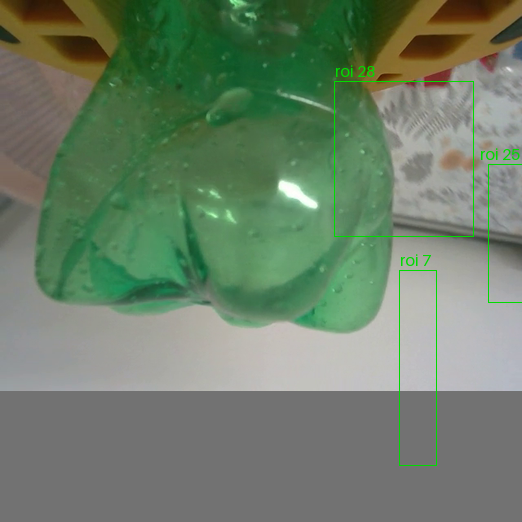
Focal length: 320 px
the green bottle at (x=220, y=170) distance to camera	2.3 in.
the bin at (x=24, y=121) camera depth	8.5 in.
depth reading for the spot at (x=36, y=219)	18.3 in.
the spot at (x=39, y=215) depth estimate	18.4 in.
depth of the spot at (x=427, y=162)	21.8 in.
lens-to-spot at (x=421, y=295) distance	21.1 in.
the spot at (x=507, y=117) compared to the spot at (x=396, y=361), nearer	The spot at (x=396, y=361).
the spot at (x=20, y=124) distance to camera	8.4 in.
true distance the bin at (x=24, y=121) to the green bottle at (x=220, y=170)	8.8 in.
